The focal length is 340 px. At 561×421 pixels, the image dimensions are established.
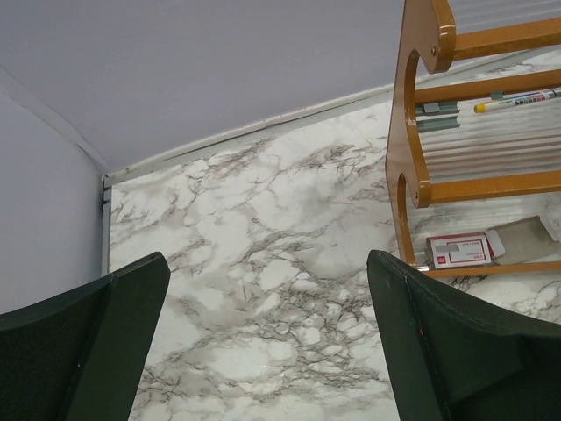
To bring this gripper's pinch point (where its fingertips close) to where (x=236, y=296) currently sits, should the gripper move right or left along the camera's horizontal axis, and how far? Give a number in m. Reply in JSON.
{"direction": "left", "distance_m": 0.060}

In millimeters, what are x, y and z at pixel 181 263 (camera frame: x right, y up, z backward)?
(-157, -74, -528)

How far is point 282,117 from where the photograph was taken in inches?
24.51

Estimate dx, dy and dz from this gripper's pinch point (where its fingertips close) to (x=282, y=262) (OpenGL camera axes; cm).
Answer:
(0.6, -5.0, -34.8)

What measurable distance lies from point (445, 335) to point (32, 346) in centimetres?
8.9

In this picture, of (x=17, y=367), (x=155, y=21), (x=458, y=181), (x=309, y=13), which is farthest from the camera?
(x=309, y=13)

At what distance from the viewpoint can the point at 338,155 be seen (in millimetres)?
563

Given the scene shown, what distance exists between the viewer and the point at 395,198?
45.6cm

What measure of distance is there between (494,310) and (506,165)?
0.33m

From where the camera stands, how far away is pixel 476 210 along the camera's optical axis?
0.48m

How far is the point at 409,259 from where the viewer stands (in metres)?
0.43

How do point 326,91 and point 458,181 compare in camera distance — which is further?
point 326,91

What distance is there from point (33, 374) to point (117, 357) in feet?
0.12

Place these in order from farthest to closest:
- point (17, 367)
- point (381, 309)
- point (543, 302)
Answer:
point (543, 302), point (381, 309), point (17, 367)

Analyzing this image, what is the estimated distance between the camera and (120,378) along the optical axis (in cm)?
10.5

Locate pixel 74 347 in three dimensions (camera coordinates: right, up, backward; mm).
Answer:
(-50, -32, -82)

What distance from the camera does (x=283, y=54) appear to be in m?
0.53

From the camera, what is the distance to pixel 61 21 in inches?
16.82

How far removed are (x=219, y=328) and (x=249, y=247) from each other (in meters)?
0.12

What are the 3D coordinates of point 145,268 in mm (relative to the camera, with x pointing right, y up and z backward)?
(-50, -19, -124)

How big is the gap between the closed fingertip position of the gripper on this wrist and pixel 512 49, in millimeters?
222

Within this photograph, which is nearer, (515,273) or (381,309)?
(381,309)

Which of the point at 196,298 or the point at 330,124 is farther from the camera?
the point at 330,124

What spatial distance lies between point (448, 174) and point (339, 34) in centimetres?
30.3

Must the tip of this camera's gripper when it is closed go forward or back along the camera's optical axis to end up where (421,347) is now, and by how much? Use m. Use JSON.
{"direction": "back", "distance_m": 0.055}

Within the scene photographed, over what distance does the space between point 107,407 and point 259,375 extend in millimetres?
371

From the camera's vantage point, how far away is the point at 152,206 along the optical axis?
0.59 m
